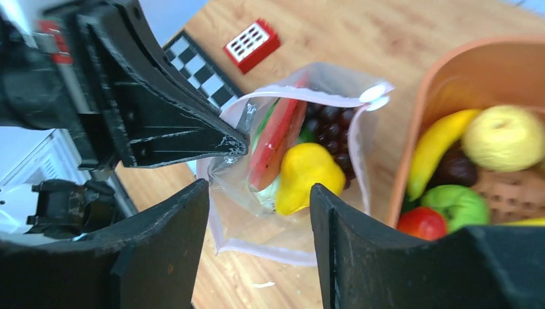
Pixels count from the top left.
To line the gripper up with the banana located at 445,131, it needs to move twenty-three centimetres to the right.
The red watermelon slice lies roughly sixteen centimetres from the fingertips.
